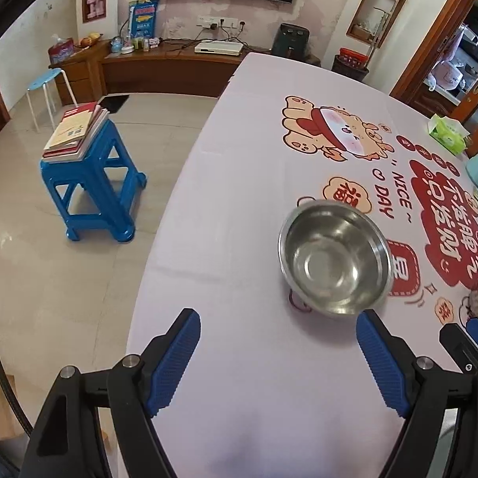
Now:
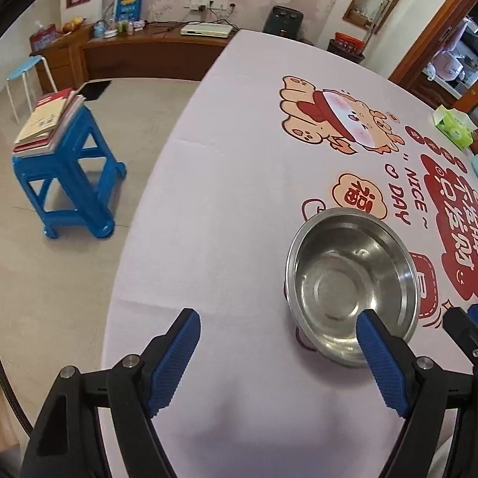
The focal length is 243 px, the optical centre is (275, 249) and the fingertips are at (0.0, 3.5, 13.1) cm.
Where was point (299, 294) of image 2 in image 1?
[292, 266]
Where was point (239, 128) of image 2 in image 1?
[248, 142]
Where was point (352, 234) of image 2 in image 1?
[334, 221]
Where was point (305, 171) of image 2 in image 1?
[300, 175]
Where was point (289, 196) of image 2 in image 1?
[287, 194]
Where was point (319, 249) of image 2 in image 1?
[306, 233]
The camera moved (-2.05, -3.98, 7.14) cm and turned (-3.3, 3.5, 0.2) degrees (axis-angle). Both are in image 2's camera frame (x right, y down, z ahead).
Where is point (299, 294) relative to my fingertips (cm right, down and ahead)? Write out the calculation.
Same point in image 1: (292, 266)
Lens distortion: small
With the camera's turn undone = (292, 266) rotated by (3.3, -3.5, -0.2) degrees = (277, 252)
Disparity in y = 252 - 294 = -42 px
Pixels from centre = 252 - 249 = 3 px
Depth = (focal length * move down - pixels from centre * move ahead) / disparity = (243 * (-3.98) - 3 * 7.14) / (-42) = (-967.14 - 21.42) / (-42) = -988.56 / (-42) = 23.5 cm
Right of the camera = (x - centre x) * depth / focal length = (299 - 275) * 23.5 / 243 = 2.3 cm
Down from the camera = (y - centre y) * depth / focal length = (294 - 249) * 23.5 / 243 = 4.4 cm
Offset = (right, down, depth) - fingertips = (2.3, 4.4, 23.5) - (0.0, 3.5, 13.1) = (2.3, 0.9, 10.4) cm
Between the fingers? no
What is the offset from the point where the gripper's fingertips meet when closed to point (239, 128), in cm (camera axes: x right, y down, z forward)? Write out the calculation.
Same point in image 1: (248, 142)
Lens distortion: too large to triangulate
Depth ≈ 29.7 cm
Right of the camera ≈ -5.0 cm
Down from the camera ≈ -16.3 cm
Offset = (right, down, depth) - fingertips = (-5.0, -16.3, 29.7) - (0.0, 3.5, 13.1) = (-5.0, -19.8, 16.6) cm
Between the fingers? no
